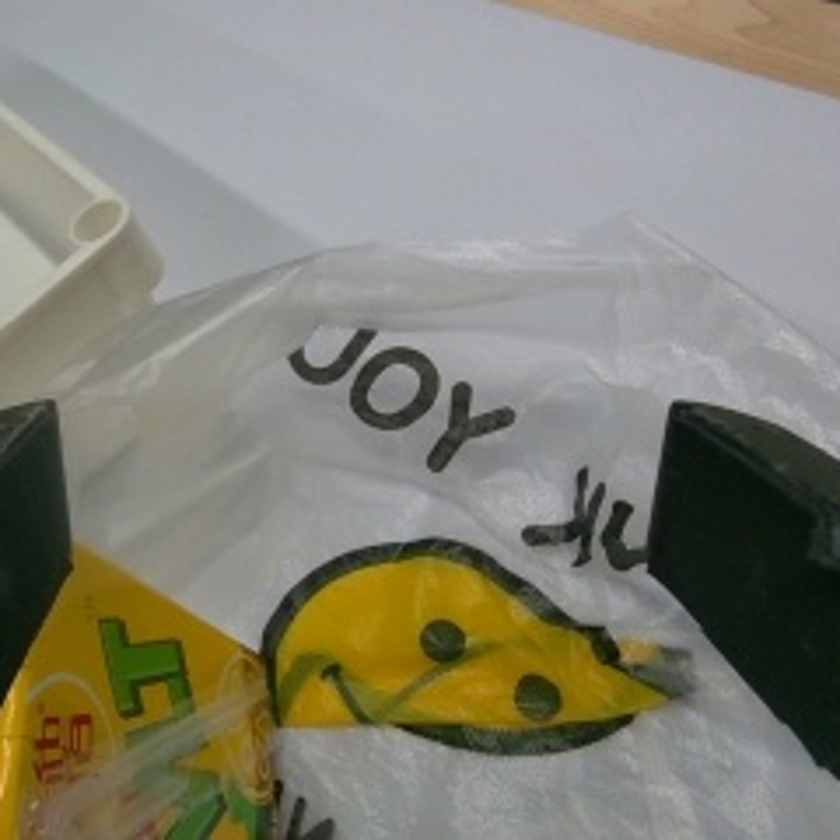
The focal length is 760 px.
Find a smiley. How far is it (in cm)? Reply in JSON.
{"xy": [418, 642], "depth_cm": 20.4}
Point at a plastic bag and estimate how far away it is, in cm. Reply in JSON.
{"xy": [393, 400], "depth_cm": 23.0}
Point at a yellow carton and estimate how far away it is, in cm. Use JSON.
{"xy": [124, 754], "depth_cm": 13.6}
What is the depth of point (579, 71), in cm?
29.6
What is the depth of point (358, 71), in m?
0.339
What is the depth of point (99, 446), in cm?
19.0
